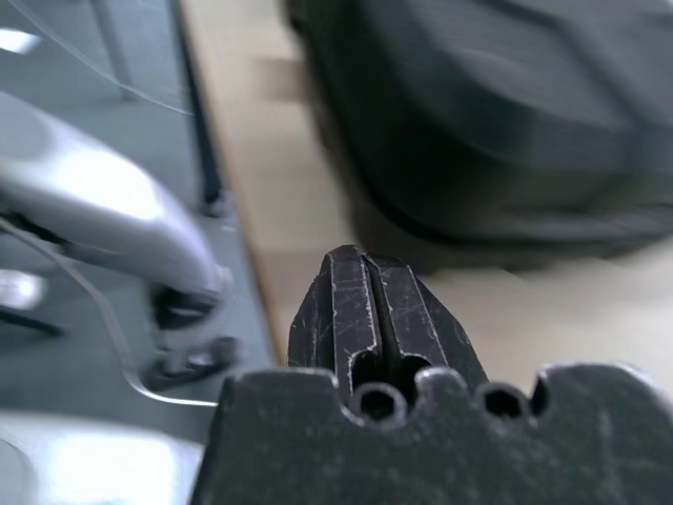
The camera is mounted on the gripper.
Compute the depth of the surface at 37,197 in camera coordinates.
31.5 centimetres
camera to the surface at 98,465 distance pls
26.0 centimetres
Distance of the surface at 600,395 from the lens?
5.0 centimetres
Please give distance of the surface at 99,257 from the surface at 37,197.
8.3 centimetres
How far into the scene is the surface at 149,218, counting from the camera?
39.2 centimetres
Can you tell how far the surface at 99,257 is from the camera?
38.2 centimetres
